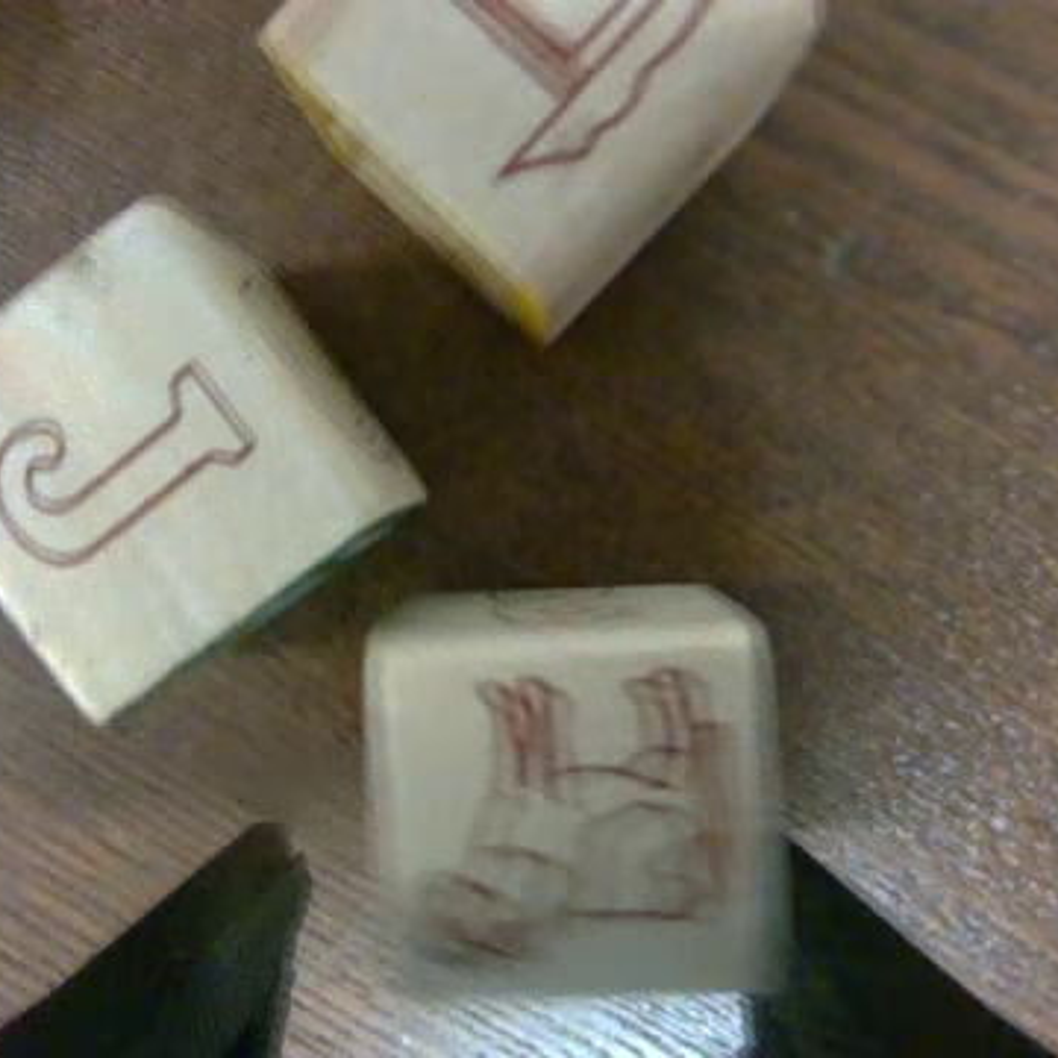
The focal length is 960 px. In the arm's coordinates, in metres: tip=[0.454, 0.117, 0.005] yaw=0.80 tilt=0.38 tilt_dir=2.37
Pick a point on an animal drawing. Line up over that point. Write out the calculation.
Animal drawing: pixel (580, 780)
Spot straight below the gripper: (509, 876)
Offset right in the image ≈ 0.005 m
Offset up in the image ≈ 0.016 m
Image right, in the arm's axes = (cos(yaw), sin(yaw)) = (cos(0.80), sin(0.80)) = (0.697, 0.717)
Image up, in the arm's axes = (-sin(yaw), cos(yaw)) = (-0.717, 0.697)
Move = offset right × image right + offset up × image up = 0.005 × (0.697, 0.717) + 0.016 × (-0.717, 0.697) = (-0.008, 0.015) m
Goal = tip + move = (0.454, 0.117) + (-0.008, 0.015) = (0.446, 0.132) m
Distance to move = √((-0.008)² + 0.015²) = 0.017 m
Lined up already (within 0.02 m)? 0.017 < 0.02, so yes
